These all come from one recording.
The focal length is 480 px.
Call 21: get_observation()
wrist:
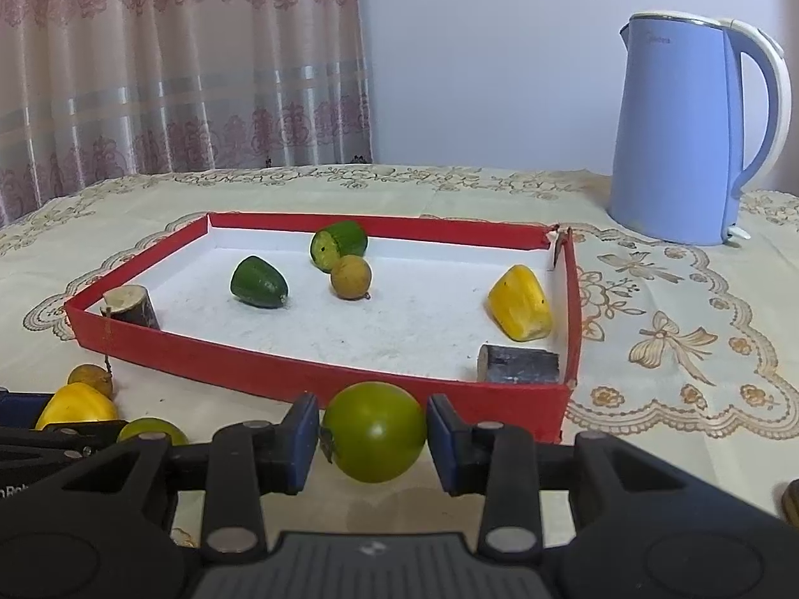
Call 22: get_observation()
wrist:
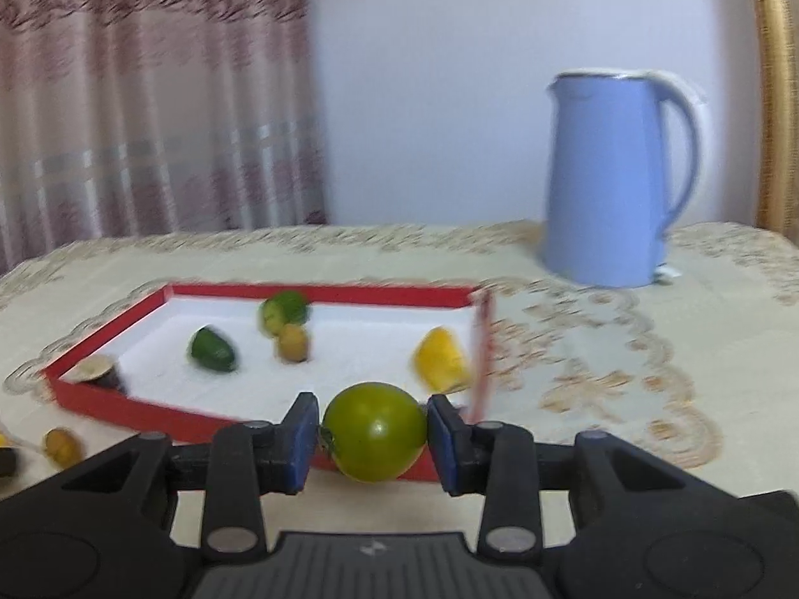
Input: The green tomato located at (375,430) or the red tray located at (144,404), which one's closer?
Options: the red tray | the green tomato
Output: the green tomato
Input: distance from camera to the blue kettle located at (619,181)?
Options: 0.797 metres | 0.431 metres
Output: 0.431 metres
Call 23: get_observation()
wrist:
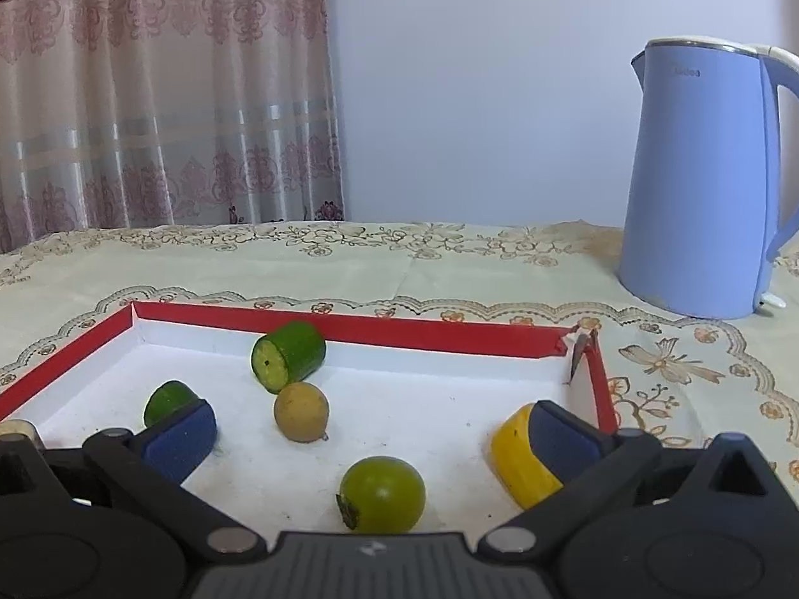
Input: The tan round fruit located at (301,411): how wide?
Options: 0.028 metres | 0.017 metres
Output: 0.028 metres
